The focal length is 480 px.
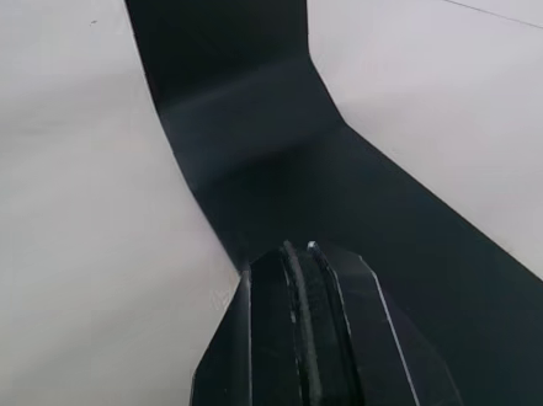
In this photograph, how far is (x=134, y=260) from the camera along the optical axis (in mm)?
120

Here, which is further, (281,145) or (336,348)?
(281,145)

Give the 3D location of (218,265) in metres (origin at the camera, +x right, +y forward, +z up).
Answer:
(-0.013, 0.116, -0.015)

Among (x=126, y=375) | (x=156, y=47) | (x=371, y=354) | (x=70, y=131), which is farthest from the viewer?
(x=70, y=131)

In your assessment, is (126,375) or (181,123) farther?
(181,123)

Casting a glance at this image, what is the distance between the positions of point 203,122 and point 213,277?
0.154 ft

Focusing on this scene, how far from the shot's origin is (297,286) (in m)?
0.074

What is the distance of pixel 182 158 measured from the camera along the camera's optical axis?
0.449 feet

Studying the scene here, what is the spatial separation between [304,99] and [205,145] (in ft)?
0.111

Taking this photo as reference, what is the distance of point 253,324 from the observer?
66 mm

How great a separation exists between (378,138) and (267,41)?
1.77 inches

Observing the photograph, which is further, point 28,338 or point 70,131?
point 70,131

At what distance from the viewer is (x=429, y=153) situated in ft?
0.471

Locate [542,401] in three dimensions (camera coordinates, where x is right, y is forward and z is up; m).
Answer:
(0.048, 0.087, -0.035)

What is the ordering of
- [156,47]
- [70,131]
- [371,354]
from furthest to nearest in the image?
[70,131] > [156,47] > [371,354]

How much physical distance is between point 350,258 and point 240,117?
0.227ft

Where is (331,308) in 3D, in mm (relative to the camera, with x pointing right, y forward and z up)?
(9, 71, -15)

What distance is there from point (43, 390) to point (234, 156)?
7.6 cm

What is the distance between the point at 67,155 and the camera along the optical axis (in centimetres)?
15.4

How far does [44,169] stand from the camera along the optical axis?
14.9cm

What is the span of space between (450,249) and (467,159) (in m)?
0.037

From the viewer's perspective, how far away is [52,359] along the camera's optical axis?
0.099 metres

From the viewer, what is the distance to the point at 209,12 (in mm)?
124
